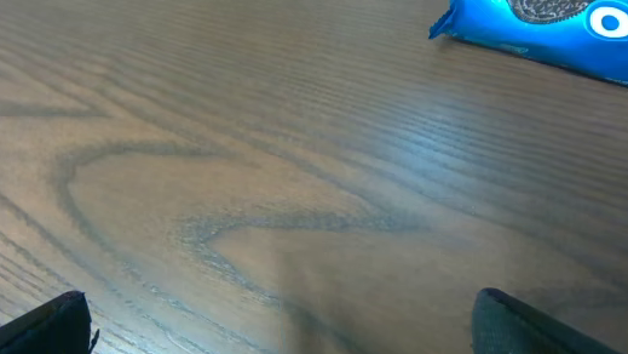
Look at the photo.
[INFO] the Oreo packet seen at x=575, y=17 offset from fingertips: 5.6 inches right, then 2.5 inches up, then 5.0 inches forward
